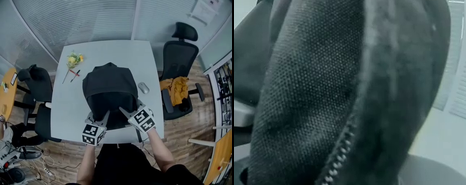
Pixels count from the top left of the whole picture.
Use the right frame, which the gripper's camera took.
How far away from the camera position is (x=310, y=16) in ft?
0.150

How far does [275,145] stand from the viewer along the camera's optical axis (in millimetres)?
50

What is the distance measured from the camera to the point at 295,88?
0.163ft

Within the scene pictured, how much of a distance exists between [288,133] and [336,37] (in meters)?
0.051

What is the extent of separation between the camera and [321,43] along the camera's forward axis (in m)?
0.051

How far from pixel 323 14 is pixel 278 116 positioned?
0.051m

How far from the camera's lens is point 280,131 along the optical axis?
0.050m

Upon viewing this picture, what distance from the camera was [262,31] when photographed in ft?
0.310

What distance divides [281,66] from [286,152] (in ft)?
0.139

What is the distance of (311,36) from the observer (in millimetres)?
48

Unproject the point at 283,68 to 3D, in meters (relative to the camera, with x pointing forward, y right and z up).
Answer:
(0.046, -0.028, 0.010)

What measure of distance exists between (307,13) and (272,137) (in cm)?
6.1

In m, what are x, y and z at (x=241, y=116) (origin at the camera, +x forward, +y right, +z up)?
(0.078, -0.090, -0.024)

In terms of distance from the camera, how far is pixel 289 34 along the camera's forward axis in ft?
0.147
